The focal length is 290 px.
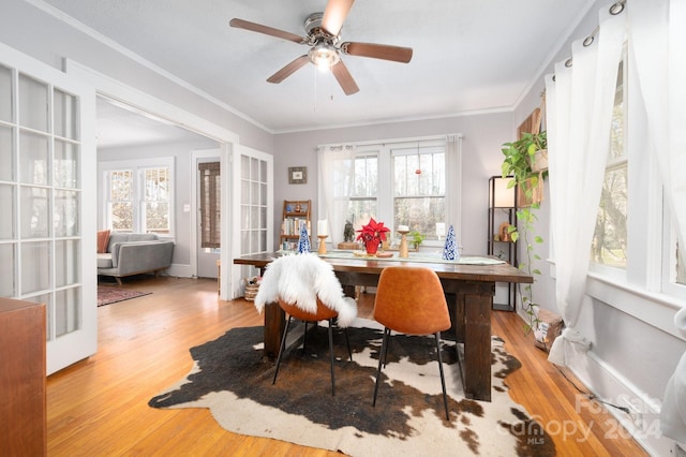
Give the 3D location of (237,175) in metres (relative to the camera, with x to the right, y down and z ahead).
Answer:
(-1.47, -0.74, 4.06)

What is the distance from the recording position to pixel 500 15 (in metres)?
2.16

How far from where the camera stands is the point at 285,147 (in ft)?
16.3

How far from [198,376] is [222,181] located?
2689 millimetres

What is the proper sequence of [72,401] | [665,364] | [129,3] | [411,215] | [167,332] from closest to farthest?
1. [665,364]
2. [72,401]
3. [129,3]
4. [167,332]
5. [411,215]

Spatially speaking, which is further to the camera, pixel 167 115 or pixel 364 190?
pixel 364 190

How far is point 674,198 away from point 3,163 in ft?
11.6

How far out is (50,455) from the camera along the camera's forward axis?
1.34 meters

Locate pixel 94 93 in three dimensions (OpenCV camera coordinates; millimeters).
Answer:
(-1973, -1070, 2324)

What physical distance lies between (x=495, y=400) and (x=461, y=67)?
9.47ft

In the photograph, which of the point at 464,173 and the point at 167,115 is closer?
the point at 167,115

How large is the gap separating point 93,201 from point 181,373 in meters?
1.53

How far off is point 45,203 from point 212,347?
1.61 meters

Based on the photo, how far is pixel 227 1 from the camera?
6.73 feet

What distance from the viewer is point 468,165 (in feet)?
13.2

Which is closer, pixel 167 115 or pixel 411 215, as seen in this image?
pixel 167 115

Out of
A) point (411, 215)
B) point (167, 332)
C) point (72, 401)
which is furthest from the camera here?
point (411, 215)

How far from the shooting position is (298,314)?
6.16 ft

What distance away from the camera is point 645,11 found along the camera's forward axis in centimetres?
135

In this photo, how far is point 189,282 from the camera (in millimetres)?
5145

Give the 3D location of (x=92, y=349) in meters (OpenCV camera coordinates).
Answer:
(-1.97, 0.95, 2.30)

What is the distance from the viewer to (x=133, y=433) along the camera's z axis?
58.7 inches

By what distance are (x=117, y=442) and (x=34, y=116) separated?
84.0 inches
